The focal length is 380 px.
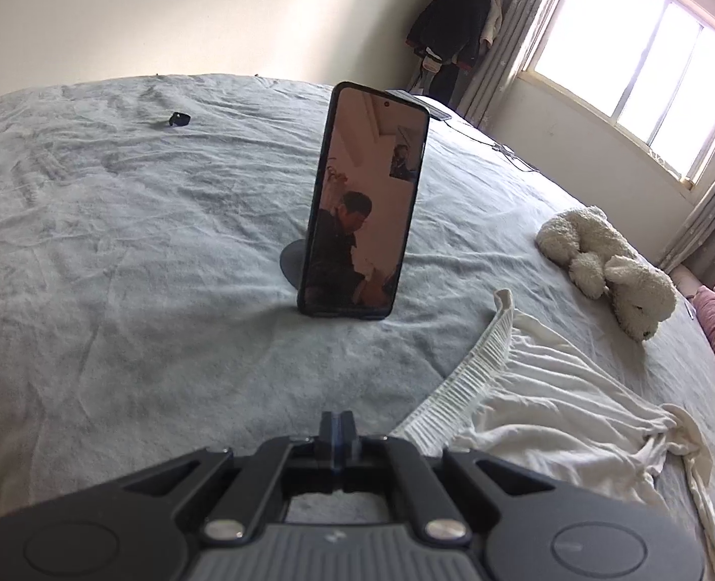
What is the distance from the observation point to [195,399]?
0.572ft

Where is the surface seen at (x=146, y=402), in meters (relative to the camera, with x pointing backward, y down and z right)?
(-0.161, 0.054, -0.104)

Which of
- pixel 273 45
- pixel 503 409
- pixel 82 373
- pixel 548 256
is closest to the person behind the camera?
pixel 82 373

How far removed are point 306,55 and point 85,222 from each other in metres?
1.744

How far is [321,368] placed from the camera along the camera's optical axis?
8.80 inches

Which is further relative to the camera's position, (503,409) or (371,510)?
(503,409)

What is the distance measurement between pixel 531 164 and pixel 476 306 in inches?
92.15

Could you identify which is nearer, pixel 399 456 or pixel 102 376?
pixel 399 456

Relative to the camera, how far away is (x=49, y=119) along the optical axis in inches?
13.59

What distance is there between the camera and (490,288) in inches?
15.07

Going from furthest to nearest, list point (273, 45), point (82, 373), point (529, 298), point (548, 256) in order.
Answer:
point (273, 45) → point (548, 256) → point (529, 298) → point (82, 373)

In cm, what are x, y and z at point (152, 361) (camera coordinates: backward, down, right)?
(-18.0, 3.7, -11.0)

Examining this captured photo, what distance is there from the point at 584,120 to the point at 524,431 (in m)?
2.497

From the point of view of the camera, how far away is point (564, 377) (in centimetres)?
30.4

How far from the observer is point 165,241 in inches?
10.26

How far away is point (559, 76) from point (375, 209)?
264.4 cm

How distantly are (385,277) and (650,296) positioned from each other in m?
0.481

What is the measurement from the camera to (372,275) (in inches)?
10.84

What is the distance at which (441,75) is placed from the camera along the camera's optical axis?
2196mm

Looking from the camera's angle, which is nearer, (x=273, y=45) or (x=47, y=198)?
(x=47, y=198)

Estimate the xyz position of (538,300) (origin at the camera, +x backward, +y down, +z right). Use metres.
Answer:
(-0.419, 0.008, 0.217)

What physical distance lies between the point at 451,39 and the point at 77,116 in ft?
7.211

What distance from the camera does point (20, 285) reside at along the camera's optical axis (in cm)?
17.5
